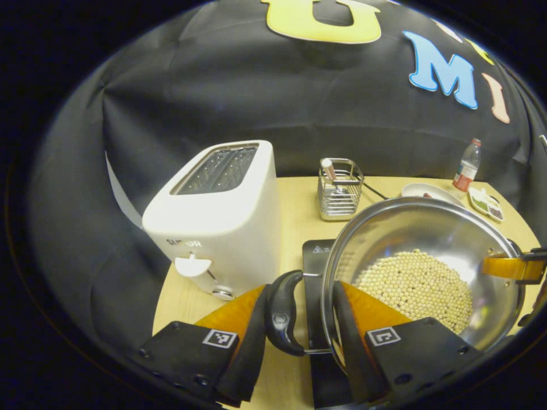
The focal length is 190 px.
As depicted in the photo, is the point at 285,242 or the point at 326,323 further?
the point at 285,242

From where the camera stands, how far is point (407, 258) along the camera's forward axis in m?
0.185

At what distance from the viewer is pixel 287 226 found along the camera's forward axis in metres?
0.371

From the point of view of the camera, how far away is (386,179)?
0.474 m

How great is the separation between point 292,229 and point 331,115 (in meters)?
0.334

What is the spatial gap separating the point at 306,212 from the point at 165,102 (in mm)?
495

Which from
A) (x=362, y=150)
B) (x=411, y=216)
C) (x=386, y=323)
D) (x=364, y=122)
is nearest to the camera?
(x=386, y=323)

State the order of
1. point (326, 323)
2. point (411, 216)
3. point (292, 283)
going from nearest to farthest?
point (326, 323), point (292, 283), point (411, 216)

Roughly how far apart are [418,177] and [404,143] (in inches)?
6.31

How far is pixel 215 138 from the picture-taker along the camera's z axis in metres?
0.440

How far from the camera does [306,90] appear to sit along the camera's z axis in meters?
0.353

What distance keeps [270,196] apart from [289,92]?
1.035 ft

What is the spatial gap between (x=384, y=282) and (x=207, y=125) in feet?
1.696

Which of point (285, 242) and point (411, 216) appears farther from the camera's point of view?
point (285, 242)

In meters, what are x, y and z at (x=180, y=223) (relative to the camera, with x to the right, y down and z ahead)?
(-0.082, 0.018, 0.144)

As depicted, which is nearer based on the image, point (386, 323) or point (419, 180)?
point (386, 323)

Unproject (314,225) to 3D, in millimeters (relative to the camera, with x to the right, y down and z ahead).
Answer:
(83, 47, 365)

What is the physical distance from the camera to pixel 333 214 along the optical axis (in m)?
0.354

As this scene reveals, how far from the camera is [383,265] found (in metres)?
0.187

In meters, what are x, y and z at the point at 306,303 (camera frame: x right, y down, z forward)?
(0.037, 0.137, 0.190)

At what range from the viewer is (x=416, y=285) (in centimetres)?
14.9

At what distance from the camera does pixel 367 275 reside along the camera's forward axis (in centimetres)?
18.0
